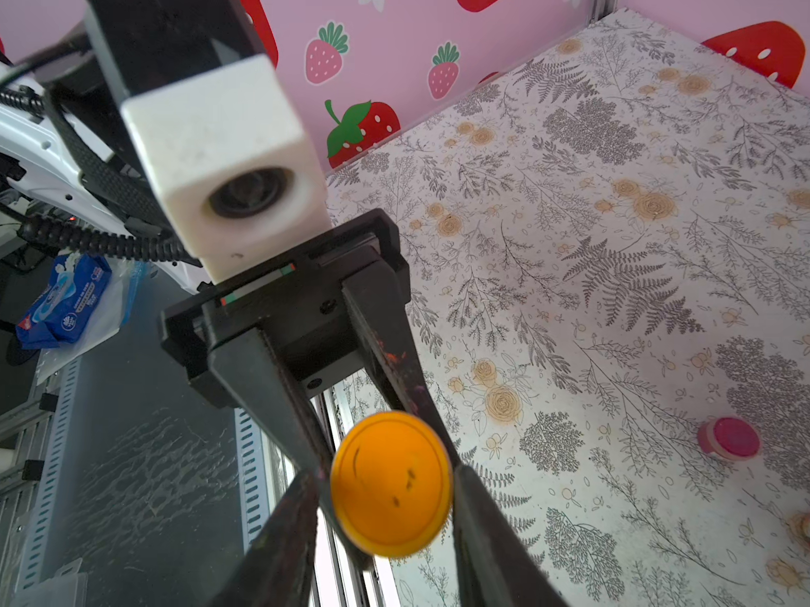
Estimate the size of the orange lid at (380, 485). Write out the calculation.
Actual size ≈ 3.1 cm
Edge pixels: (330, 485), (453, 485)
Size in pixels = 453 - 330 = 123 px
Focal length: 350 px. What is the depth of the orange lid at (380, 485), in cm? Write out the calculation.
Distance from the camera = focal length · actual size / size in pixels = 350 · 3.1 / 123 = 8.8 cm
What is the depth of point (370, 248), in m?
0.133
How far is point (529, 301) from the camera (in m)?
0.448
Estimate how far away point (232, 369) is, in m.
0.111
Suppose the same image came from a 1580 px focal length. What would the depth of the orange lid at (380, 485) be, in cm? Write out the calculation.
Distance from the camera = focal length · actual size / size in pixels = 1580 · 3.1 / 123 = 39.8 cm
